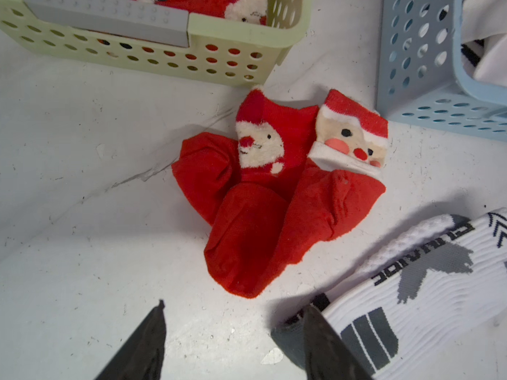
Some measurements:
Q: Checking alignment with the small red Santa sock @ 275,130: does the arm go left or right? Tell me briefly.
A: Right, no doubt.
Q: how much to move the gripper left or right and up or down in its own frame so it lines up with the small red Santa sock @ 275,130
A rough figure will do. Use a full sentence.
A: The gripper should go 3 cm to the right and 4 cm up.
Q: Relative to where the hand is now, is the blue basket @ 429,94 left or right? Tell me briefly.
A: Confirmed: right.
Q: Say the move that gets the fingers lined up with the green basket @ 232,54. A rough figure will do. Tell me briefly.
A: 0 cm to the left and 9 cm up.
